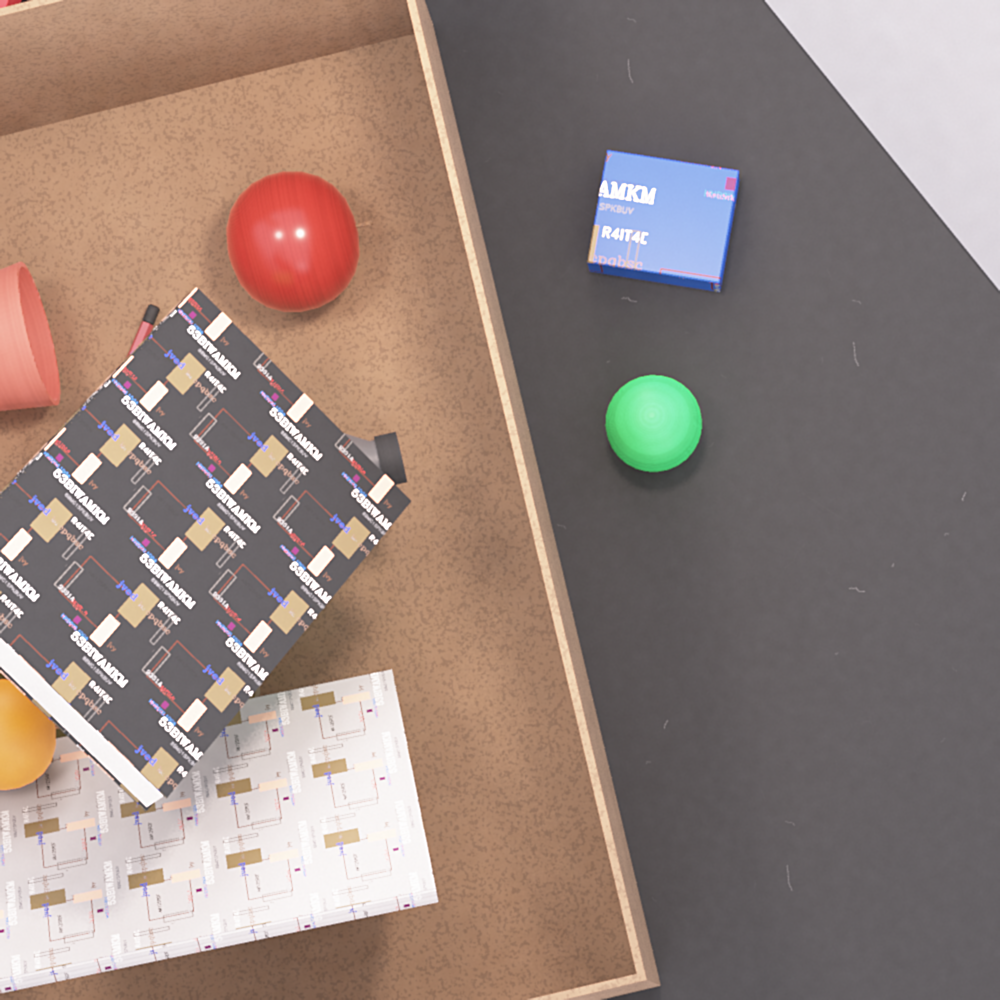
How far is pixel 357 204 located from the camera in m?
2.123

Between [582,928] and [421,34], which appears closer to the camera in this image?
[421,34]

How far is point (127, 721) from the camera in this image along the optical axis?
71.27 inches

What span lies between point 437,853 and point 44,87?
1.676 feet

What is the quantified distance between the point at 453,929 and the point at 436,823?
0.063 metres

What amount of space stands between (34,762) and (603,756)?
0.330 metres

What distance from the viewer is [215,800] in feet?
6.274

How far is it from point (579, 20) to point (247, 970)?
609 mm

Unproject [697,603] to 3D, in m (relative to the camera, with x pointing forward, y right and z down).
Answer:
(2.073, 0.117, 0.062)

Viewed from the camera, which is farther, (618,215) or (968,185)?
(968,185)

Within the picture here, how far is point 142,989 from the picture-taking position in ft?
6.764

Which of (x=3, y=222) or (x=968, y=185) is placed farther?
(x=968, y=185)

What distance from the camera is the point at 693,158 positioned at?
2.114 metres

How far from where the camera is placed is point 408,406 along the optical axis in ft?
6.896

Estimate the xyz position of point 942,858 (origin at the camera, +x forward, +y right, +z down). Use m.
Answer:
(2.039, 0.259, 0.210)

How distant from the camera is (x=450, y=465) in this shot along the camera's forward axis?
6.871ft

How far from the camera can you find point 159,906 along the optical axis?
6.101ft
